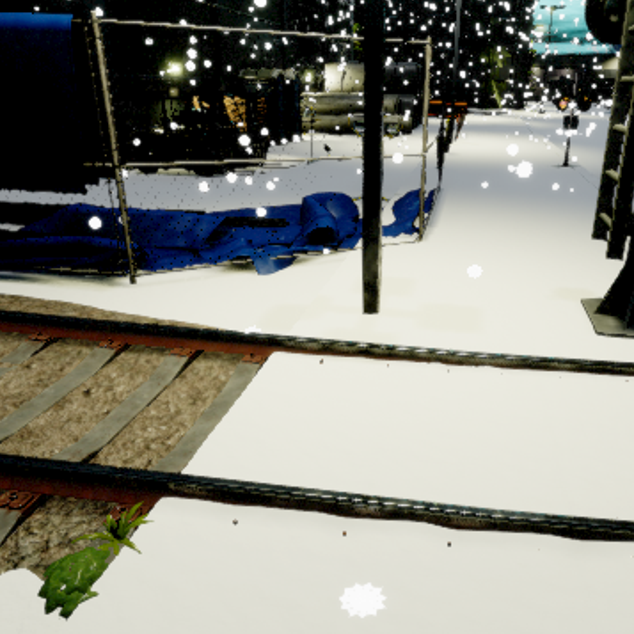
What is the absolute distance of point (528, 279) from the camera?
7321 millimetres

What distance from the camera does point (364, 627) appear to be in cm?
273

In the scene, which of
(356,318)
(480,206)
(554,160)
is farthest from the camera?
(554,160)

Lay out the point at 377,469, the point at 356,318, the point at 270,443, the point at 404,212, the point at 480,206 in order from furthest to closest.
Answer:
1. the point at 480,206
2. the point at 404,212
3. the point at 356,318
4. the point at 270,443
5. the point at 377,469

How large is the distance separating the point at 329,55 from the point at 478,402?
38.2m

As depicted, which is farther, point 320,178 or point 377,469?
point 320,178

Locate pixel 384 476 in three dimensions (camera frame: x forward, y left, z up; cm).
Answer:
(375, -46, -105)

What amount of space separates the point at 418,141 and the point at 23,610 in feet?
86.4

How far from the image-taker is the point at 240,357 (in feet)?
18.7

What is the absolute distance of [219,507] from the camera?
359cm

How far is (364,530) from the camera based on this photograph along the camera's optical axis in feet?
10.9

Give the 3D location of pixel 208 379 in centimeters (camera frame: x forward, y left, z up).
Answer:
(536, 94, -56)

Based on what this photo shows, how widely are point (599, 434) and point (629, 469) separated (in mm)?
420

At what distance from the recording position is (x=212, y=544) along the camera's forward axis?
3321 mm

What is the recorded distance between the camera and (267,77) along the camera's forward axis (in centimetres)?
2296

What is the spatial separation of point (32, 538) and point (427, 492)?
7.67 ft

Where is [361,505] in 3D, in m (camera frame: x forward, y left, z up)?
(3.36, -0.28, -1.10)

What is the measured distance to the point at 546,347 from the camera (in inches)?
213

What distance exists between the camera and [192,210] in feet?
37.3

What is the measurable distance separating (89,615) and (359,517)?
143 centimetres

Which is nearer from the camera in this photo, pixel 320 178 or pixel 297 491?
pixel 297 491

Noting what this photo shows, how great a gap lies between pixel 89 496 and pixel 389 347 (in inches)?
105

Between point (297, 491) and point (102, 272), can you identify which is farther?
point (102, 272)
